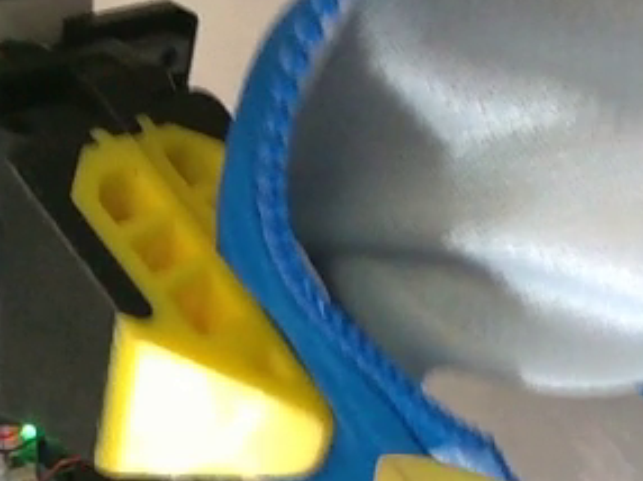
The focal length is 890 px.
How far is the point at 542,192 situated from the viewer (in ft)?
0.439

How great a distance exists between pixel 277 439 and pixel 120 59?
82 mm

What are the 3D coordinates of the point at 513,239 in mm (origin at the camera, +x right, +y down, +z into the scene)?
(28, 0, 137)

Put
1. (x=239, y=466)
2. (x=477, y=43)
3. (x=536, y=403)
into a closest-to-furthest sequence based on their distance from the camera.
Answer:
(x=477, y=43) → (x=239, y=466) → (x=536, y=403)

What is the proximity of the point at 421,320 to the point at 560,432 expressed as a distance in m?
0.126

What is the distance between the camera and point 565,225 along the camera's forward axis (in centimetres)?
13.5

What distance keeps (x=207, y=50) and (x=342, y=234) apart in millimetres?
300

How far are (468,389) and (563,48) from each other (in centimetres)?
16.7

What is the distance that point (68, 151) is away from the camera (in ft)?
0.501

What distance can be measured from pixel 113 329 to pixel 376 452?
0.148ft

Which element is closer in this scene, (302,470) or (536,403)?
(302,470)

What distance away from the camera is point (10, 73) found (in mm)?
157

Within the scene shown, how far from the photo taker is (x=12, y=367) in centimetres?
16.3

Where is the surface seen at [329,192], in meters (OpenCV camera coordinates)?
(0.001, -0.007, 0.136)

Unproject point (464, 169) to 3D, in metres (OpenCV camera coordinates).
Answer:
(0.020, -0.010, 0.133)

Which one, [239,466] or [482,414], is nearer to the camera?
[239,466]

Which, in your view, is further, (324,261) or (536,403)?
(536,403)

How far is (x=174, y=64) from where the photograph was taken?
0.207 m

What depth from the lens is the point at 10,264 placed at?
0.152m

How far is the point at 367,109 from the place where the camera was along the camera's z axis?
5.02 inches

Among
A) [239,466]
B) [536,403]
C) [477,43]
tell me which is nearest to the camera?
[477,43]

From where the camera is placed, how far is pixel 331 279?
144mm

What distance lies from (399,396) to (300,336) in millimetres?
17
